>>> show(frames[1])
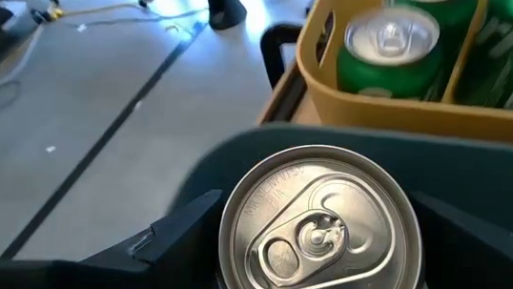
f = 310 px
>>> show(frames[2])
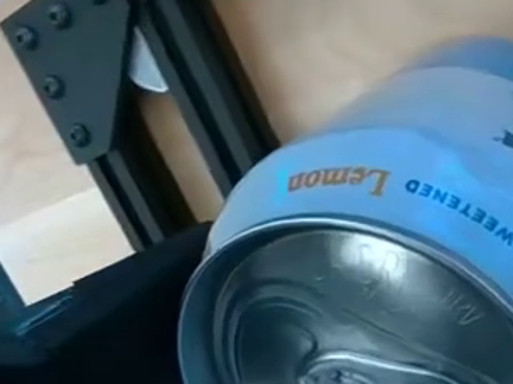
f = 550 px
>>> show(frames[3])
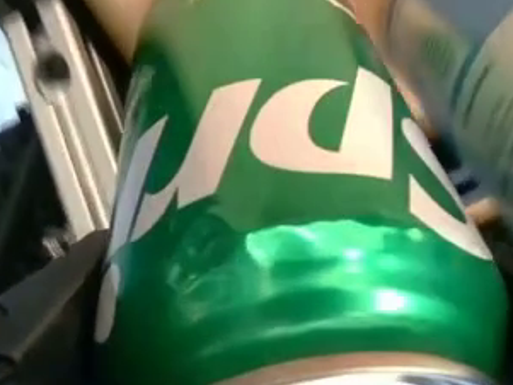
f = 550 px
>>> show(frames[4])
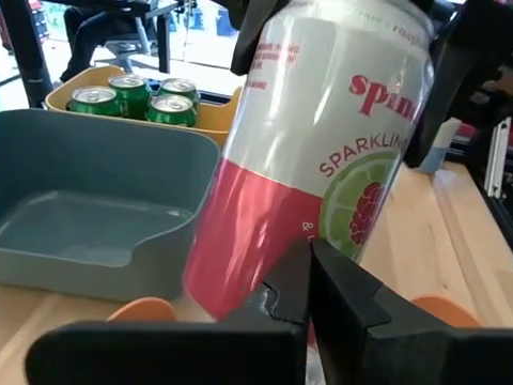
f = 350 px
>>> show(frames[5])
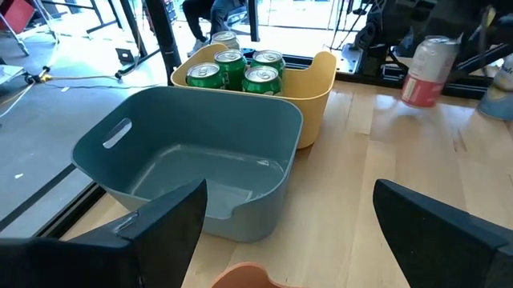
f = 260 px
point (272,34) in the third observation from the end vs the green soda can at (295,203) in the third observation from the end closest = The green soda can at (295,203) in the third observation from the end.
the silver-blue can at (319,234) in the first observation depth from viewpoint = 0.077m.
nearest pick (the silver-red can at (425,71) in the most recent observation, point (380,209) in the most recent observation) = Point (380,209) in the most recent observation.
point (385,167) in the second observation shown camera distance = 0.071m.
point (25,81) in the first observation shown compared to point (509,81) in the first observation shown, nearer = Point (509,81) in the first observation shown.
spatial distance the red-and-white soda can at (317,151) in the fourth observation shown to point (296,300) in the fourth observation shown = 0.054m.
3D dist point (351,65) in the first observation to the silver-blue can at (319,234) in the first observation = 0.137m.
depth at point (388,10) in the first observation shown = 0.196m.
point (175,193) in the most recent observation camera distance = 0.089m.
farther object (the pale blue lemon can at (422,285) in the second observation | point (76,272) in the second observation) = Point (76,272) in the second observation.
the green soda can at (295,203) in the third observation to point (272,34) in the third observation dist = 0.047m.
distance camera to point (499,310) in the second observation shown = 0.062m.
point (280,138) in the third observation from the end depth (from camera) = 0.083m.
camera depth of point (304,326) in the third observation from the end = 0.067m.
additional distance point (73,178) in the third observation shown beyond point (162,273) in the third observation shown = 0.079m.
